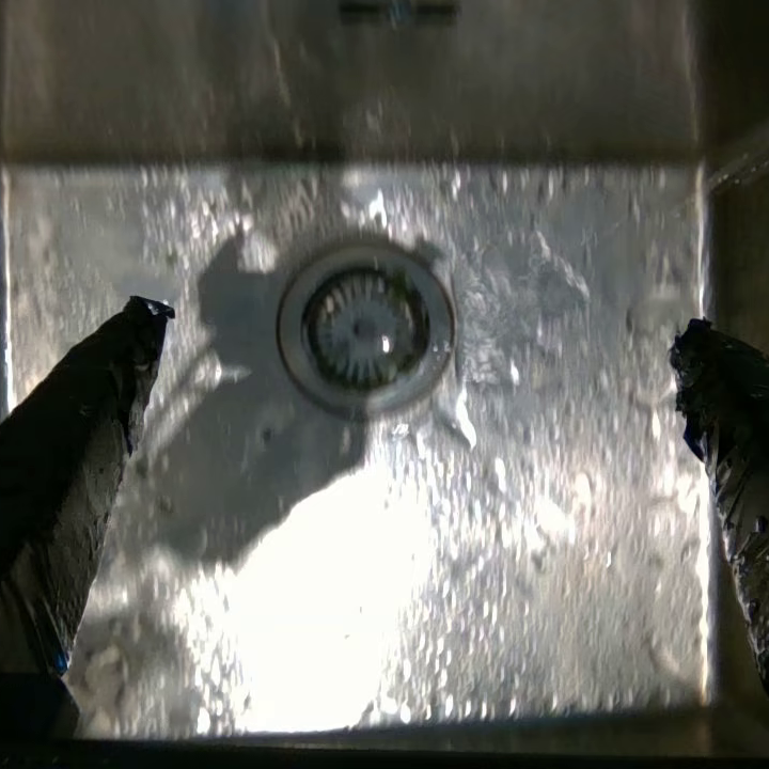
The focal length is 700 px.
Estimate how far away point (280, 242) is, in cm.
46.0
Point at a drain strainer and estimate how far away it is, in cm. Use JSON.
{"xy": [364, 322], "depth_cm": 46.2}
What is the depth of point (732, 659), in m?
0.45
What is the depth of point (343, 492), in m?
0.47
